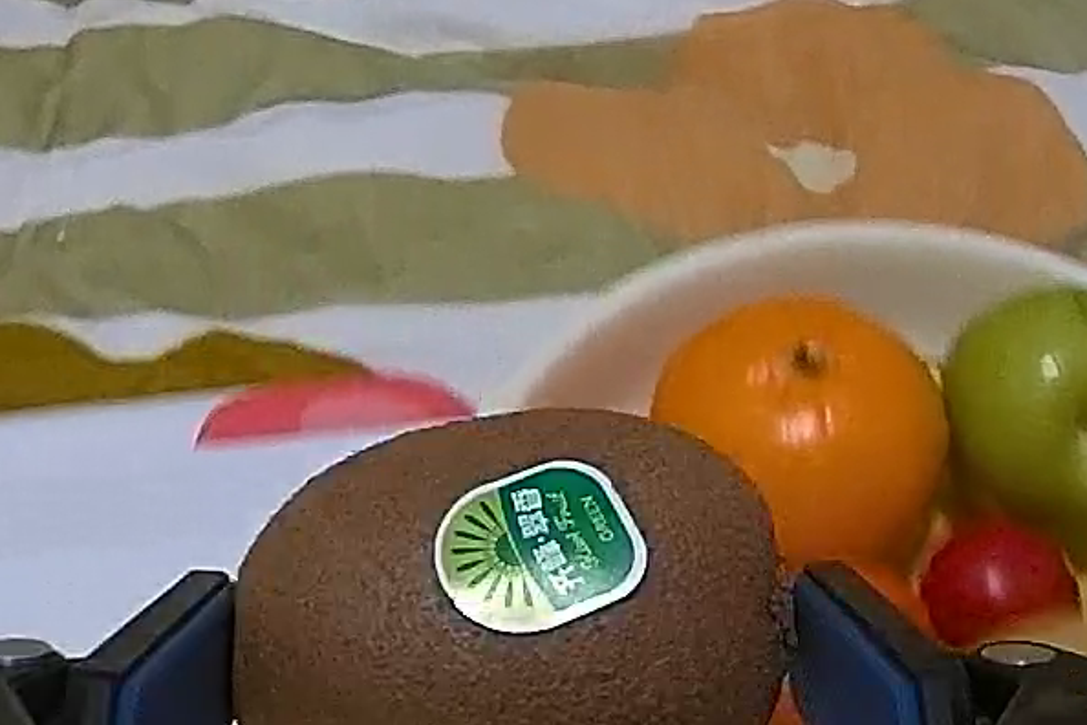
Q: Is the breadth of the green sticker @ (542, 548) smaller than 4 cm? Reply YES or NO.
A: YES
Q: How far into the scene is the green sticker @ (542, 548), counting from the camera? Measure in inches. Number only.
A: 5.3
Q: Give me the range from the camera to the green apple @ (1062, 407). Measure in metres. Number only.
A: 0.261
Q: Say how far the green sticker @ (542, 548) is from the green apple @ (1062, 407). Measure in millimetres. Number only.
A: 166
